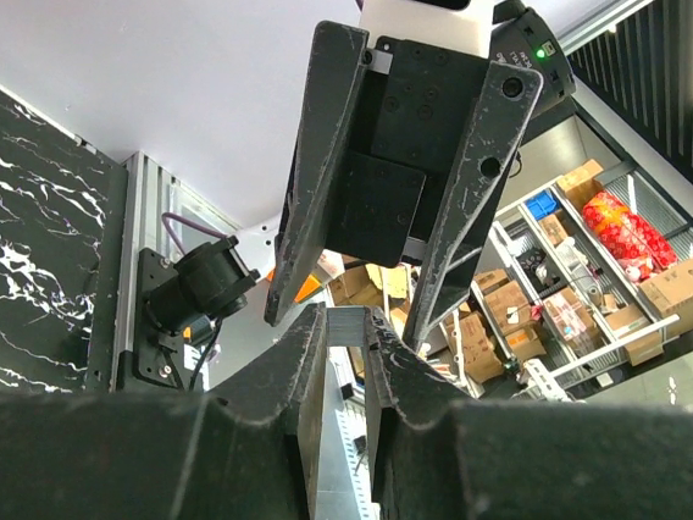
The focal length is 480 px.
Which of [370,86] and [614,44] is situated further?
[614,44]

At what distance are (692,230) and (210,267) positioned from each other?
449.4 cm

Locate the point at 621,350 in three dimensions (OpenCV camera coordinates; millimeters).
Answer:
(2107, 697, 3617)

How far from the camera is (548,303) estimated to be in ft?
12.836

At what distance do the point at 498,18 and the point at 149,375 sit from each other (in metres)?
0.492

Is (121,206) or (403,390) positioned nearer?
(403,390)

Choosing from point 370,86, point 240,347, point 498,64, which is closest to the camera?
point 498,64

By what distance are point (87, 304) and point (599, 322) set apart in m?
3.906

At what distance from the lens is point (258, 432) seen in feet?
0.141

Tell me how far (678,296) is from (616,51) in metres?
2.204

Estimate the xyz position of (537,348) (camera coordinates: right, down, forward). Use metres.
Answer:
(1.566, 0.726, 3.894)

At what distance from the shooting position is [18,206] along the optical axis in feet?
1.700

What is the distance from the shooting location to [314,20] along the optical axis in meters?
0.692

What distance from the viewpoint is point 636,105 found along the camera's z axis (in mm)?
4217

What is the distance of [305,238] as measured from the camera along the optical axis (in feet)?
0.557

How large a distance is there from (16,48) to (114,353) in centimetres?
41.8

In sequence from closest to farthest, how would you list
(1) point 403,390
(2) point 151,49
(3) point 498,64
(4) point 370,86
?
(1) point 403,390, (3) point 498,64, (4) point 370,86, (2) point 151,49

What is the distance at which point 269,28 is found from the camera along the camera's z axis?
683 mm

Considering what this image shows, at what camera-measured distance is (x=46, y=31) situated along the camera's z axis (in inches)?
23.63

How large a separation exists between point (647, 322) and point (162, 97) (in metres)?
3.914

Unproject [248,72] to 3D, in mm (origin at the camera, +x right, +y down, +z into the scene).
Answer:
(-152, -289, 728)

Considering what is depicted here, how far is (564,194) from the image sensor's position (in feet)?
14.157

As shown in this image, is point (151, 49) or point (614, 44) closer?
point (151, 49)
